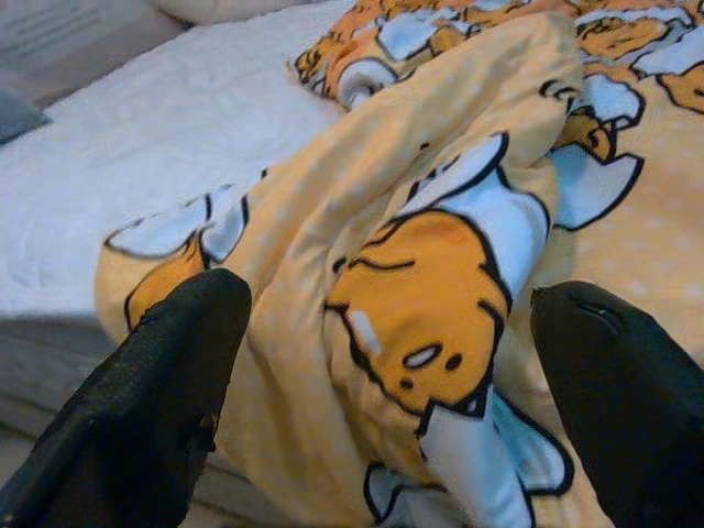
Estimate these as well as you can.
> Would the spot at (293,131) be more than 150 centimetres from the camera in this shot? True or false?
False.
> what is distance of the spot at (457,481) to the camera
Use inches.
Estimated at 9.5 inches.
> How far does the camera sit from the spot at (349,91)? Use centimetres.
The camera is 56.3 centimetres from the spot at (349,91).
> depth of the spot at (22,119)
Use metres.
Approximately 0.962 metres.
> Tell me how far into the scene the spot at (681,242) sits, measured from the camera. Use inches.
About 11.7 inches from the camera.
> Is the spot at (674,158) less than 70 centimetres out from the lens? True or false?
True.
